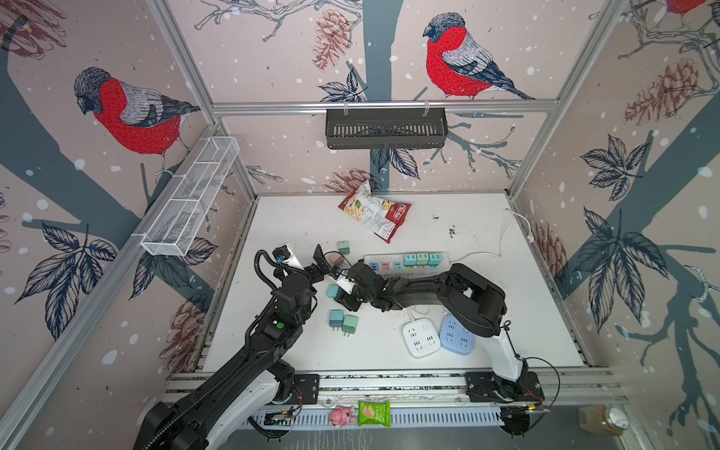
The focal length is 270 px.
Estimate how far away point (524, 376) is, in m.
0.649
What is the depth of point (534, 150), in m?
1.077
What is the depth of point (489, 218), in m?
1.142
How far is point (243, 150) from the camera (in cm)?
109.1
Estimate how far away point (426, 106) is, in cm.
91.2
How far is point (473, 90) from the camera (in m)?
0.931
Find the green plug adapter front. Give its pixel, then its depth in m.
(350, 323), 0.849 m
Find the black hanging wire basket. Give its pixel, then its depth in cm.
(421, 127), 95.4 cm
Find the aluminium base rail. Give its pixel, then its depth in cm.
(416, 399), 73.7 cm
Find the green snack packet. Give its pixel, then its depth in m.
(369, 413), 0.698 m
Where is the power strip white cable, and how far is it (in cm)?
(530, 237), 111.4 cm
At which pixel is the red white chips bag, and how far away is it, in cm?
(384, 218), 108.5 cm
